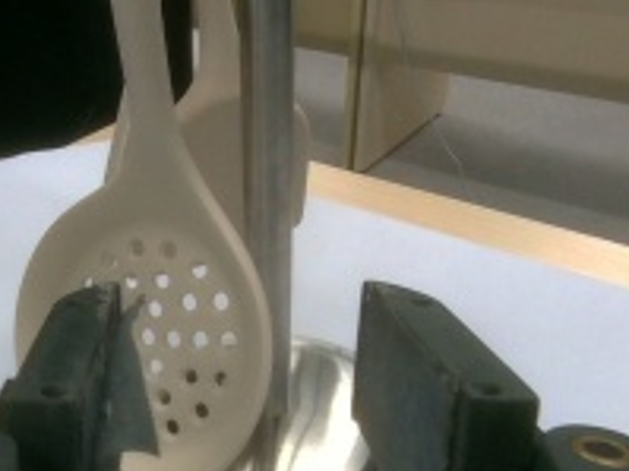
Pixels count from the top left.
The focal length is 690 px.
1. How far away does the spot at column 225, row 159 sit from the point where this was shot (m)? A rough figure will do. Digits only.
0.3
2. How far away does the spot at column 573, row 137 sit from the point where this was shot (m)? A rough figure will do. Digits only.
2.3
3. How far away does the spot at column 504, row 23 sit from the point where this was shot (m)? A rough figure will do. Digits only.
1.6
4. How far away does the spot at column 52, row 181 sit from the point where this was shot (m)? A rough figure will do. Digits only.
0.5
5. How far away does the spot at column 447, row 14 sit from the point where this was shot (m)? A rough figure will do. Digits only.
1.7
